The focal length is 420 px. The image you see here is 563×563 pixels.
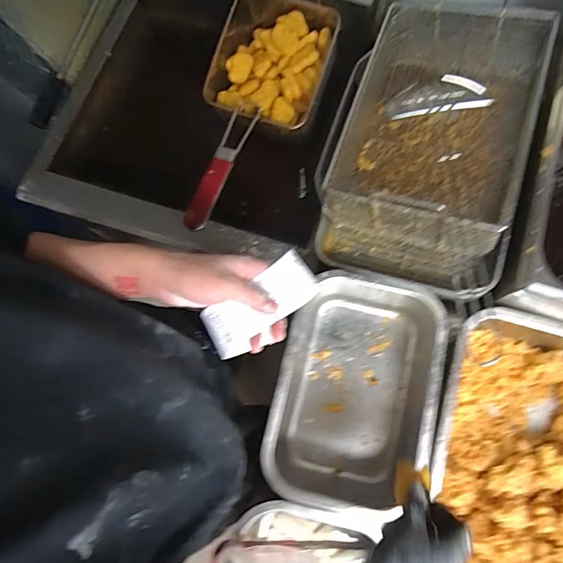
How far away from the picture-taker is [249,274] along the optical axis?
439 mm

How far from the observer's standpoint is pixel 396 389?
2.146 feet

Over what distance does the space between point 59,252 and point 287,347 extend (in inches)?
11.95

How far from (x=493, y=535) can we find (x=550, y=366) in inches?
10.12

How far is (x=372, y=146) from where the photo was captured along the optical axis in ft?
2.353

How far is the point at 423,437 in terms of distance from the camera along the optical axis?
0.547m

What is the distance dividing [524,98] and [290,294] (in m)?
0.545

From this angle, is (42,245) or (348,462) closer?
(42,245)

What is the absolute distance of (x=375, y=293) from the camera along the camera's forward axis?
0.620m

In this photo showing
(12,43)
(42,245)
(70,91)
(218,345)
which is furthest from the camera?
(70,91)

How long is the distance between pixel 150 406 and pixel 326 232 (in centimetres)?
40.2

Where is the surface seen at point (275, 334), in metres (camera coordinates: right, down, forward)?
(-0.005, 0.058, 0.455)

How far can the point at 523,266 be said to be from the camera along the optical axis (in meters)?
0.534

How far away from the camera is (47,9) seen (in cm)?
77.0

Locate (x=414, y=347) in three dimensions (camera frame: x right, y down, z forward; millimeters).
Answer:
(217, 107, 656)

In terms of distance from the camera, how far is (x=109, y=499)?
0.923 feet

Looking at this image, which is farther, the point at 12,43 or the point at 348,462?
the point at 12,43

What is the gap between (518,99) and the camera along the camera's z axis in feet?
2.167

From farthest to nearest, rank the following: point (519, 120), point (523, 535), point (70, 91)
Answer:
point (70, 91) → point (519, 120) → point (523, 535)

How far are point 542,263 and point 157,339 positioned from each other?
0.486 metres

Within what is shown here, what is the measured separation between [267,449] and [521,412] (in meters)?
0.398

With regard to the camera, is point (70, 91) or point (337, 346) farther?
point (70, 91)

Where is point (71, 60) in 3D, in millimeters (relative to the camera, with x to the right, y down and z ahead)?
(-403, -429, 839)
